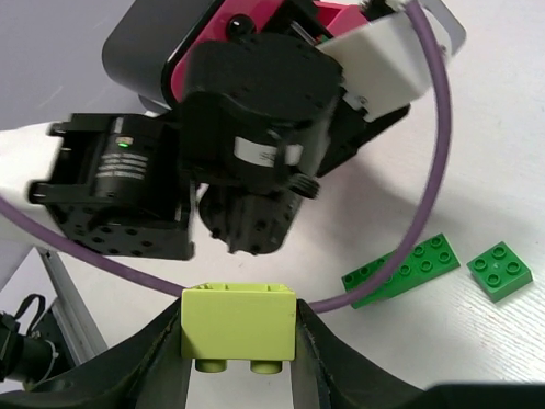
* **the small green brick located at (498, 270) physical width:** 3.2 cm.
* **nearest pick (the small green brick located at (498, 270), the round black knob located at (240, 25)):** The small green brick.
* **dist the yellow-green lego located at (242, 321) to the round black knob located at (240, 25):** 37.4 cm.
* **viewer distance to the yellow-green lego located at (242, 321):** 12.2 cm.
